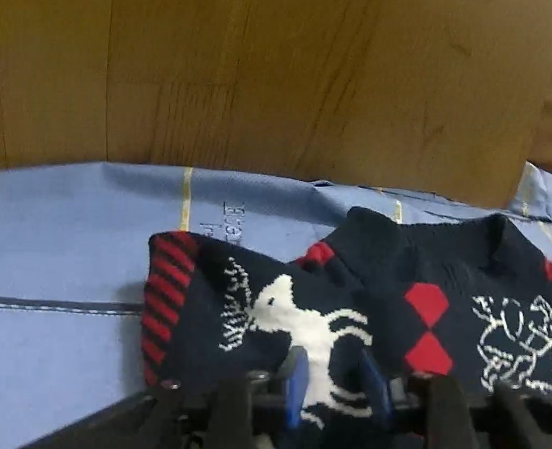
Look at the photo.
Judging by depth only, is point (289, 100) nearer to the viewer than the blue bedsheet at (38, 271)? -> No
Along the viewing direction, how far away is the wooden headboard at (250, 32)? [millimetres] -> 251 mm
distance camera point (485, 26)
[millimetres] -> 269 mm
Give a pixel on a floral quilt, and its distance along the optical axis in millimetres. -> No floral quilt in this image
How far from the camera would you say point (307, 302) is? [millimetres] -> 173 mm
